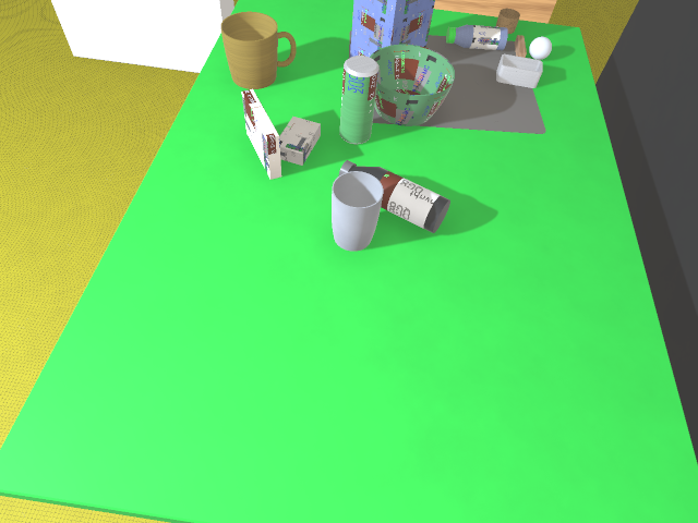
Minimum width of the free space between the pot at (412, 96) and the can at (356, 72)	21 millimetres
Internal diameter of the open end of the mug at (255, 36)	92 millimetres
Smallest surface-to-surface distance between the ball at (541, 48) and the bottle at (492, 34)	49 millimetres
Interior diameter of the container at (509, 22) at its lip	40 millimetres
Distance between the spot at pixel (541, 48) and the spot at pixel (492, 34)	100 millimetres
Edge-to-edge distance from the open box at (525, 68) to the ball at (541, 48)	47 millimetres
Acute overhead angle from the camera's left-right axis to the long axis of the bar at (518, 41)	83 degrees
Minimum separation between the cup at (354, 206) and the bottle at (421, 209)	27 millimetres
